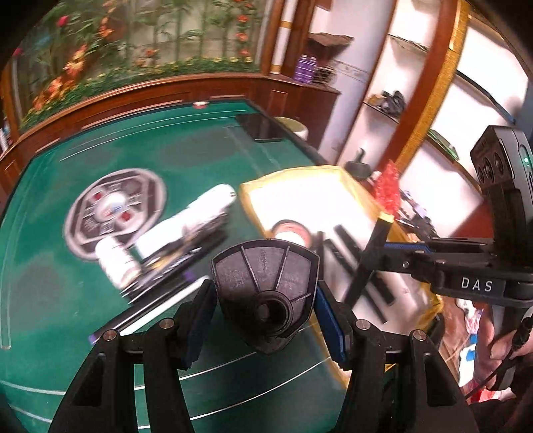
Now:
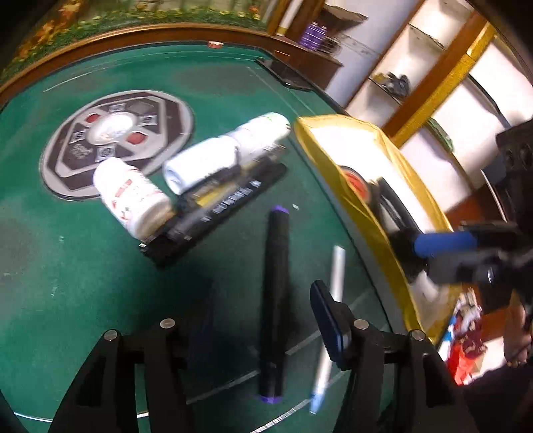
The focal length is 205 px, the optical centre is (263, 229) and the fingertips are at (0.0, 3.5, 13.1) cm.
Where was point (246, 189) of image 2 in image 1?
[188, 255]
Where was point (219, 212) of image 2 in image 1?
[166, 272]
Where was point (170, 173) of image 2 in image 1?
[139, 248]
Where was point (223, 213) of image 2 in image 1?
[171, 273]
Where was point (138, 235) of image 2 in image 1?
[118, 287]
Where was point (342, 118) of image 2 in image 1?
[291, 171]
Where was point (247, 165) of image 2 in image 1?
[190, 236]
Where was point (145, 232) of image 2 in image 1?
[123, 285]
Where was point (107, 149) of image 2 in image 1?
[107, 224]
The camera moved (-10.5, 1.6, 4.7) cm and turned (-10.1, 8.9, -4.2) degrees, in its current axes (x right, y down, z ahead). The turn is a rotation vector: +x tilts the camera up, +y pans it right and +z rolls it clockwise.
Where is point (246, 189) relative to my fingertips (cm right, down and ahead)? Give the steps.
Match in image 1: (188, 255)
Lens distortion: small
Without the rotation = (188, 255) rotated by (10.1, -8.9, 4.2) degrees = (149, 212)
Shift in x = 149 - 246 = -97 px
Pixels from centre = 149 - 263 = -114 px
Depth = (focal length × move right - pixels from centre × move ahead) / shift = (205 × (-10.5) - (-114) × 4.7) / (-97) = (-2152.5 - (-535.8)) / (-97) = -1616.7 / (-97) = 16.7 cm
Right of the camera = (x - centre x) × depth / focal length = (246 - 263) × 16.7 / 205 = -1.4 cm
Down from the camera = (y - centre y) × depth / focal length = (189 - 229) × 16.7 / 205 = -3.3 cm
From the fingertips = (right, down, depth) - fingertips = (-1.4, -3.3, 16.7) - (0.0, 3.5, 13.1) = (-1.4, -6.8, 3.6) cm
Would closing now pinch that exact spot? no
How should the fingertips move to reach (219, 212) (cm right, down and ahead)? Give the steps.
Match in image 1: (166, 272)
Lens distortion: too large to triangulate
Depth by eye ≈ 14.2 cm
Right of the camera = (x - centre x) × depth / focal length = (219 - 263) × 14.2 / 205 = -3.0 cm
Down from the camera = (y - centre y) × depth / focal length = (212 - 229) × 14.2 / 205 = -1.2 cm
From the fingertips = (right, down, depth) - fingertips = (-3.0, -1.2, 14.2) - (0.0, 3.5, 13.1) = (-3.0, -4.7, 1.1) cm
Would closing now pinch that exact spot? no
